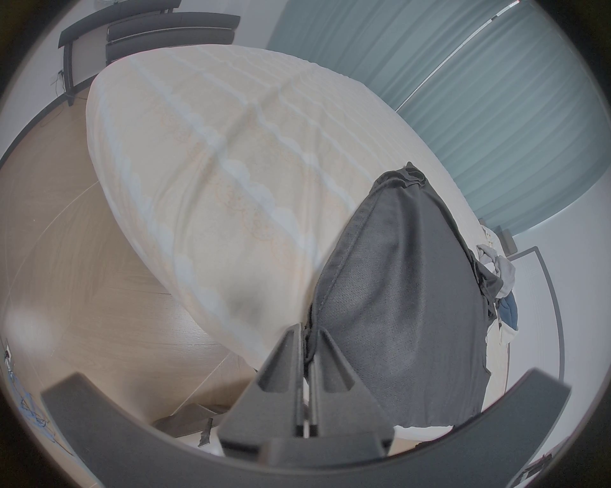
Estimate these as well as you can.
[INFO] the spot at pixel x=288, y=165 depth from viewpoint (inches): 5.5
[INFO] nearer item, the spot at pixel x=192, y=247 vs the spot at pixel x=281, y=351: spot at pixel x=281, y=351
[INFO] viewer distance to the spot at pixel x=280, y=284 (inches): 3.9
